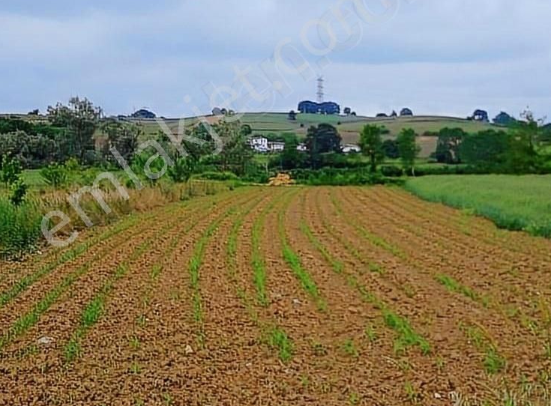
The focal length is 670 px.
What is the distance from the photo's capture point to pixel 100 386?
583 centimetres

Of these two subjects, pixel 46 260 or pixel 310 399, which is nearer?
pixel 310 399

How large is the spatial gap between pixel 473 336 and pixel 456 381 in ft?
5.25

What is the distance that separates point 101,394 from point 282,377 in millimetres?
1587

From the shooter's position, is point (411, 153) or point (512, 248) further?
point (411, 153)

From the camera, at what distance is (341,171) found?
59321mm

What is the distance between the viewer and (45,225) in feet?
50.8

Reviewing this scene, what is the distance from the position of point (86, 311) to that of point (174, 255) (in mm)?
4748

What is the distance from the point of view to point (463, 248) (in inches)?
600

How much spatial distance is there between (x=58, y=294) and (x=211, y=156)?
36.3 meters

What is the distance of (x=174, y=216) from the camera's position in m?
22.0

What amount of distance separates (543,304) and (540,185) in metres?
25.6

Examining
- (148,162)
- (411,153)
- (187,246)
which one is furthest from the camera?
(411,153)

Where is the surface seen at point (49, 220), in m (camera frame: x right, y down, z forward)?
(-5.47, 0.41, 16.00)

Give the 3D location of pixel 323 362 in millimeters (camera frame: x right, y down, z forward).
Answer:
(436, 1495, 6635)

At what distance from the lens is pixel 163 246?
562 inches

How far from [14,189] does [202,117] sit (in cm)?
2666

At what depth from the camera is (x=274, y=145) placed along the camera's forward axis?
230ft

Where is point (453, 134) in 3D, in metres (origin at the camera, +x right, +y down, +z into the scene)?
(18.75, -7.47, 72.71)

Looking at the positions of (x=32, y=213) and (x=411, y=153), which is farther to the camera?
(x=411, y=153)

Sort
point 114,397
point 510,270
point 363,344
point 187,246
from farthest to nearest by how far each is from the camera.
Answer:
point 187,246 > point 510,270 > point 363,344 > point 114,397

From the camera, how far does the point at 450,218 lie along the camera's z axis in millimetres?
23292

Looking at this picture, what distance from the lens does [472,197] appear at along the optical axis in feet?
90.2
